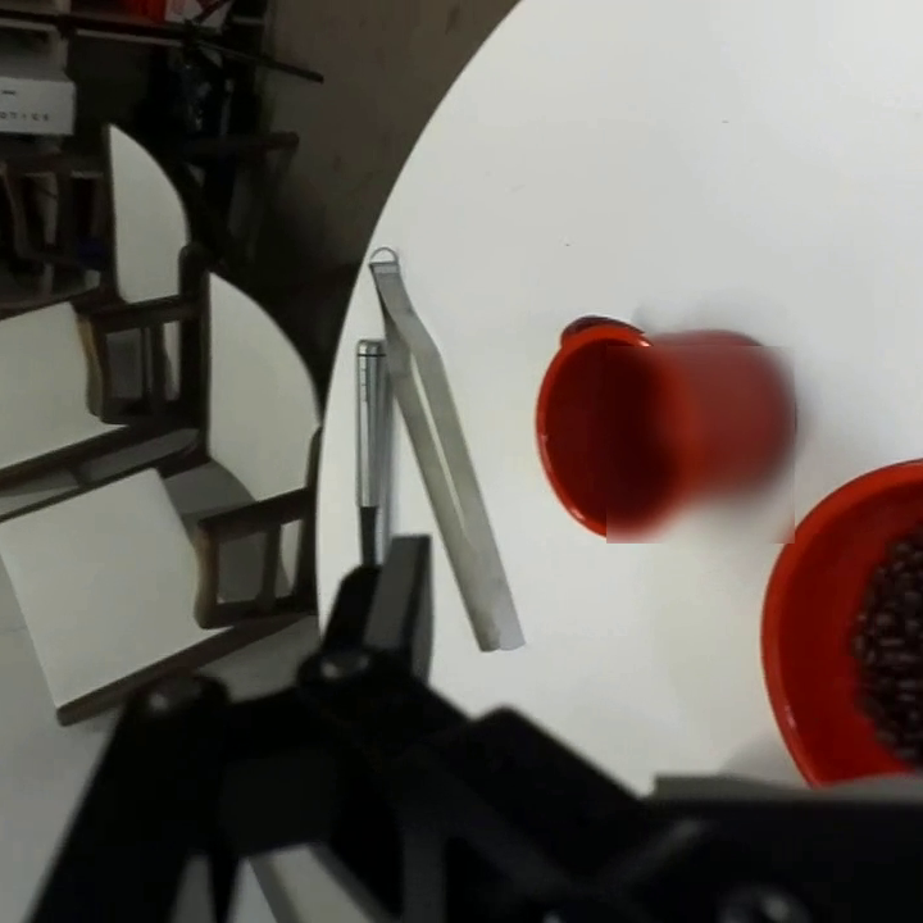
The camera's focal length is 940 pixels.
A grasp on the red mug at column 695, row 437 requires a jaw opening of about 8.3 centimetres.
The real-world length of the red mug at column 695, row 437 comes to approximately 11.8 centimetres.
